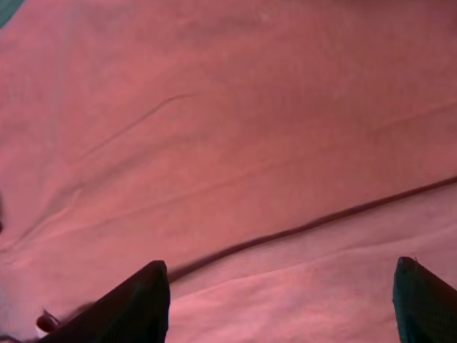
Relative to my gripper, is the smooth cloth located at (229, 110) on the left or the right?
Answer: For the smooth cloth located at (229, 110), it's left.
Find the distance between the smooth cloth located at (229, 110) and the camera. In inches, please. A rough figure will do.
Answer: Its depth is about 9in.
